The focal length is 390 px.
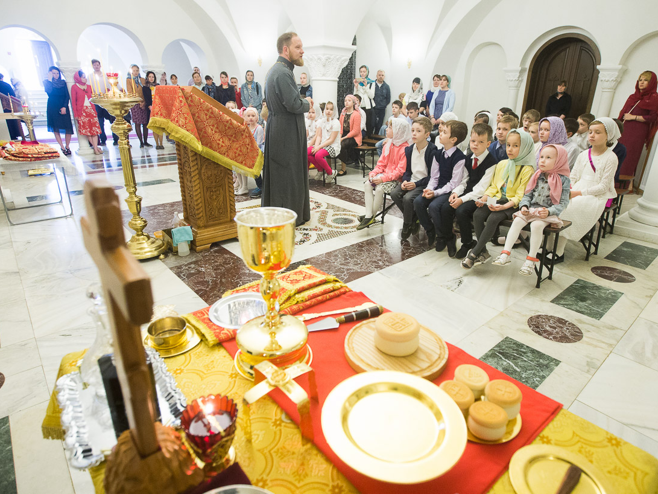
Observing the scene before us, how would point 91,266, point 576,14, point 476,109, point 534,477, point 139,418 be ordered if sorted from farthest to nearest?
1. point 476,109
2. point 576,14
3. point 91,266
4. point 534,477
5. point 139,418

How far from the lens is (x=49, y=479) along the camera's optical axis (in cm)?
164

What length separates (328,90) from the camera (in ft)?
29.8

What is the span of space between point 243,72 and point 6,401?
1199 cm

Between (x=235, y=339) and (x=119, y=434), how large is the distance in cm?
44

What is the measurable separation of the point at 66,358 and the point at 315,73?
28.9ft

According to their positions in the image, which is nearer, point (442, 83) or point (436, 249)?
point (436, 249)

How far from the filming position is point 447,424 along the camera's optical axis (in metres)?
0.84

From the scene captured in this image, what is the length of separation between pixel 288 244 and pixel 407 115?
846 cm

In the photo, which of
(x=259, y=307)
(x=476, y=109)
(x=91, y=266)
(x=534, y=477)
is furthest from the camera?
(x=476, y=109)

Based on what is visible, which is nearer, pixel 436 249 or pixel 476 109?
pixel 436 249

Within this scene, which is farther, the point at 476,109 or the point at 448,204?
the point at 476,109

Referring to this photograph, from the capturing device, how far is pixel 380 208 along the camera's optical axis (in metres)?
4.93

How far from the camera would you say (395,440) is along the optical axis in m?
0.84

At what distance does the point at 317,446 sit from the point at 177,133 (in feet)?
10.3

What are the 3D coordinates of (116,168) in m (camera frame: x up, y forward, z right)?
(1.60, 8.08, -4.35)

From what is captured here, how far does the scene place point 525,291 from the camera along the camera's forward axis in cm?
332

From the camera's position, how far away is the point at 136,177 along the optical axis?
7234mm

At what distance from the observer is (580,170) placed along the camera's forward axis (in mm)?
4166

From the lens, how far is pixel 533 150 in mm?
3749

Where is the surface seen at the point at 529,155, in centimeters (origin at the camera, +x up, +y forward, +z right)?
(88, 373, 194)

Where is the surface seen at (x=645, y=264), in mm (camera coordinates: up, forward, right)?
(-179, 3860, 3181)

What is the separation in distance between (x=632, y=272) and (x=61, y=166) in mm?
6469
